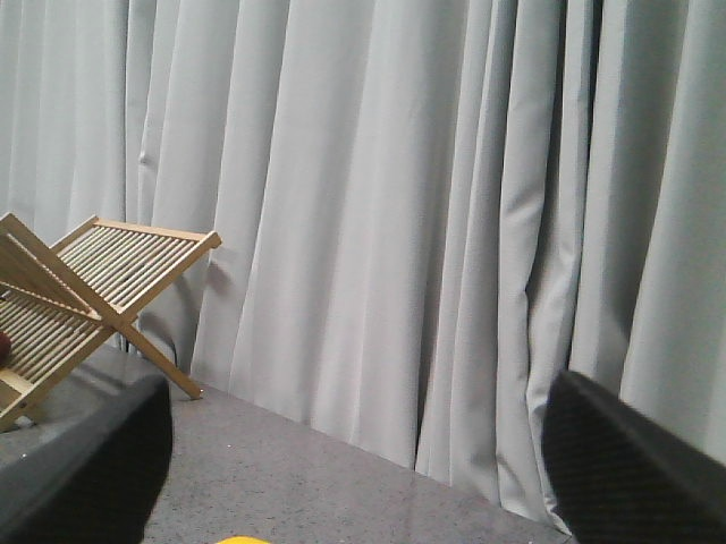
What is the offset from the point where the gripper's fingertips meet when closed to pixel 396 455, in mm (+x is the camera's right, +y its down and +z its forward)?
(39, 228, 625)

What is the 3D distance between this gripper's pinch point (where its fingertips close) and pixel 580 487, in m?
0.042

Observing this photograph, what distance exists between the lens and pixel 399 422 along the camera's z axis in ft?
2.425

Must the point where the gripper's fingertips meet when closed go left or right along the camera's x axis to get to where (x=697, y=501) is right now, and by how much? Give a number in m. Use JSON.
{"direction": "right", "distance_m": 0.041}

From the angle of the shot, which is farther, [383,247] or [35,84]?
[35,84]

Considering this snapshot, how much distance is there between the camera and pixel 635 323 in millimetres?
561

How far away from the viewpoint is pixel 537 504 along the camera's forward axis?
2.036 feet

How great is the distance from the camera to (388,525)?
0.576 meters

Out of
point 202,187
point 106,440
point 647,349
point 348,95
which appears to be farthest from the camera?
point 202,187

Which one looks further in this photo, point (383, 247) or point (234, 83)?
point (234, 83)

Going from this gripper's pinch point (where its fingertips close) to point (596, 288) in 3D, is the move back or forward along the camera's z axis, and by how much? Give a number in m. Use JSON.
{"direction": "forward", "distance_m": 0.453}

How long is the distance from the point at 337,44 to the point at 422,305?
0.407 m

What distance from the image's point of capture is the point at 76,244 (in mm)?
1148

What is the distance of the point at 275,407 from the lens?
0.888 metres

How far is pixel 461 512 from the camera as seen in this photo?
62.1 cm

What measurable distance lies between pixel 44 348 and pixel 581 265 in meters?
0.753

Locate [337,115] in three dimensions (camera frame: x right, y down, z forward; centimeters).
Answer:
(-4.5, -21.9, 84.0)

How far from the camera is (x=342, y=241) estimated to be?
0.859 metres

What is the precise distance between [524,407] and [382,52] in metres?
0.501

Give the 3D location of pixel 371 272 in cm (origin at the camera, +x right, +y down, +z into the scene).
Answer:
(0.6, 1.8, 76.7)

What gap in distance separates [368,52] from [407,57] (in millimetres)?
116

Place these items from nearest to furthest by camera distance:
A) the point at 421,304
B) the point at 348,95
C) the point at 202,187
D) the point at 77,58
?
the point at 421,304
the point at 348,95
the point at 202,187
the point at 77,58

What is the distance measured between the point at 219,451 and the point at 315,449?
12.6cm

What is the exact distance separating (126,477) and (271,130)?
0.881m

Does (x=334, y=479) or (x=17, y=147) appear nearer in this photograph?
(x=334, y=479)

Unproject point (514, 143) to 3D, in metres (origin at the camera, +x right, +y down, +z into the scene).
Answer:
(0.167, -0.132, 0.631)

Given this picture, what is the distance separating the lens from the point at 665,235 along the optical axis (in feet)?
1.774
